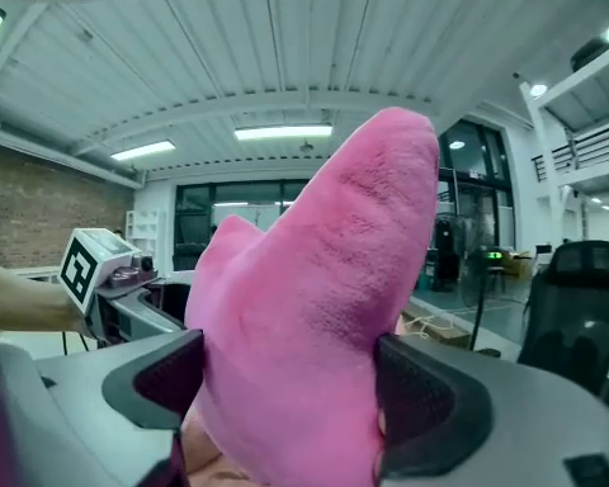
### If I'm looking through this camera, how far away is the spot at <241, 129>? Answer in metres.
Roughly 1.96m.

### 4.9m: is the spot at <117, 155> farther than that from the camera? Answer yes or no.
No.

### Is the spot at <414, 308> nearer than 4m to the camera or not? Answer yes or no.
Yes.

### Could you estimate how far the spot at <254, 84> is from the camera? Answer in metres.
Roughly 1.66m.

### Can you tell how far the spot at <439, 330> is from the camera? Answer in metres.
Roughly 1.79m.

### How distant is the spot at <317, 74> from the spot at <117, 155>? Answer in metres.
Roughly 2.98m.

